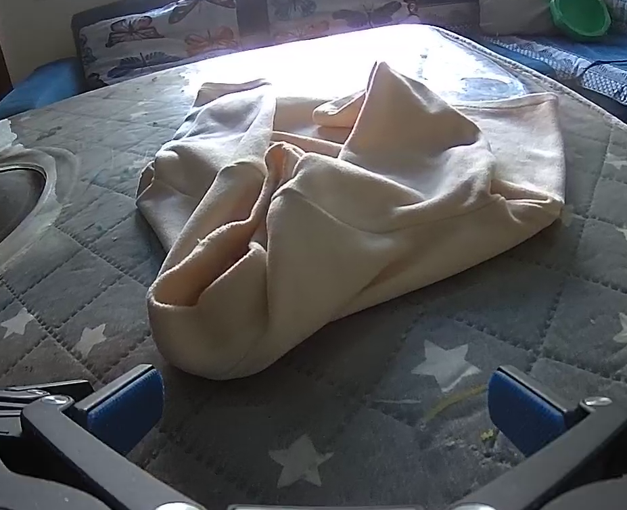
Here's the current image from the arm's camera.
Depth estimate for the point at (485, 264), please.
Roughly 23.4 centimeters
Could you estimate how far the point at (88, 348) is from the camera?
Roughly 22.4 centimeters
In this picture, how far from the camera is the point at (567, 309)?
Roughly 20.2 centimeters
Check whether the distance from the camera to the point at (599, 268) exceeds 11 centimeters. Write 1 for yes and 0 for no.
1
